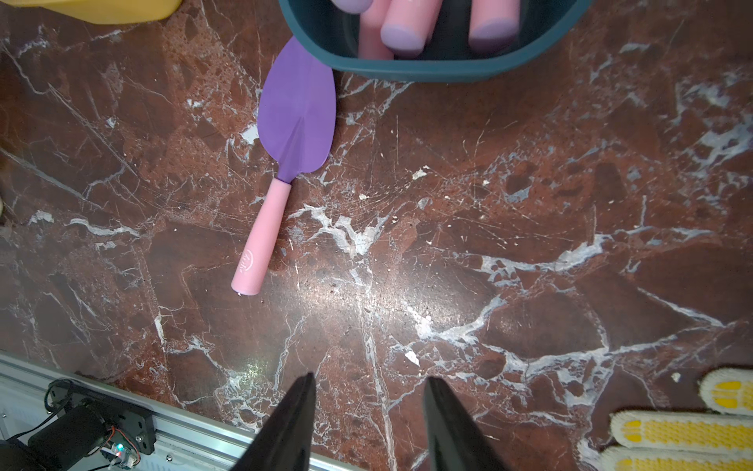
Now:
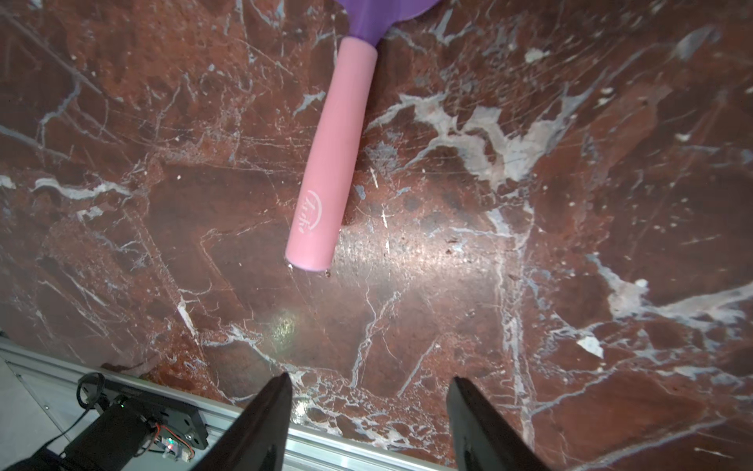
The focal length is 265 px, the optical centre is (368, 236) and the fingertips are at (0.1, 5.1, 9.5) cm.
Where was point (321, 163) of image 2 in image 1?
[256, 235]
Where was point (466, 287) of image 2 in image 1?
[343, 315]
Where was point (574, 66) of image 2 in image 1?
[380, 204]
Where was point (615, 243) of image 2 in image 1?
[412, 293]
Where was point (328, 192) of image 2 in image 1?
[258, 251]
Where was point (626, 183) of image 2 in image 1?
[410, 262]
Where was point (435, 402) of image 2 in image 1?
[329, 402]
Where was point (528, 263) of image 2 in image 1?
[373, 302]
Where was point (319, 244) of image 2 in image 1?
[251, 280]
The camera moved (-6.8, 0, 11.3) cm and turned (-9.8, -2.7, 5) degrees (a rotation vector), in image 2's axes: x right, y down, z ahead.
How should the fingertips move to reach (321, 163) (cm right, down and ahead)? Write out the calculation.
Same point in image 1: (256, 235)
Lens distortion: small
Corrected for the turn = (256, 235) rotated by (9.8, 2.7, -5) degrees = (268, 199)
Shift in x = 268 - 321 = -53 px
Pixels from centre = 268 - 368 = -100 px
Depth = (focal length * move right - pixels from centre * move ahead) / shift = (265 * (-6.8) - (-100) * 11.3) / (-53) = (-1802 - (-1130)) / (-53) = -672 / (-53) = 12.7 cm
Right of the camera: about -2.2 cm
Down from the camera: about -3.3 cm
Offset = (right, down, depth) - fingertips = (-2.2, -3.3, 12.7) - (0.1, 5.1, 9.5) = (-2.3, -8.4, 3.2) cm
Between the fingers? no
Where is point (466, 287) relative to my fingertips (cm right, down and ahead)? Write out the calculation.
Same point in image 1: (343, 315)
Lens distortion: small
Corrected for the turn = (343, 315) rotated by (9.8, 2.7, -5) degrees = (361, 269)
Shift in x = 361 - 466 = -105 px
Pixels from centre = 361 - 368 = -7 px
Depth = (focal length * move right - pixels from centre * move ahead) / shift = (265 * (-6.8) - (-7) * 11.3) / (-105) = (-1802 - (-79.1)) / (-105) = -1722.9 / (-105) = 16.4 cm
Right of the camera: about 6.1 cm
Down from the camera: about 3.0 cm
Offset = (right, down, depth) - fingertips = (6.1, 3.0, 16.4) - (0.1, 5.1, 9.5) = (6.0, -2.1, 6.9) cm
Between the fingers? no
